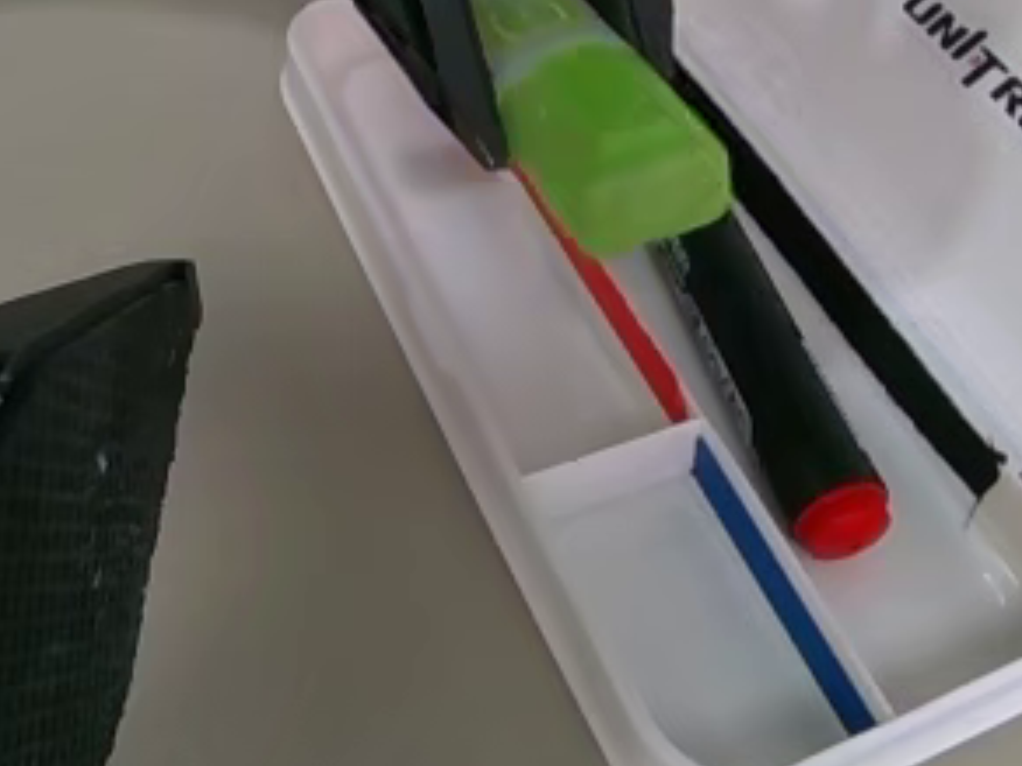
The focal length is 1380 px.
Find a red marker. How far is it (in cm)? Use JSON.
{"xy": [778, 403], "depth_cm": 23.3}
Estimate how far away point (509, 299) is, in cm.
25.7
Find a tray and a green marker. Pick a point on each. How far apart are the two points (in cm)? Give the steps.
Tray: pixel (841, 725), depth ≈ 20.7 cm
Green marker: pixel (586, 96), depth ≈ 21.3 cm
Difference in the image plane ≈ 10.3 cm
Depth difference = 21.3 − 20.7 = 0.6 cm
Distance = √(difference in the image plane² + depth difference²) = √(10.3² + 0.6²) = 10.3 cm
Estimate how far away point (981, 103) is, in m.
0.250
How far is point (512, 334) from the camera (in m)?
0.251
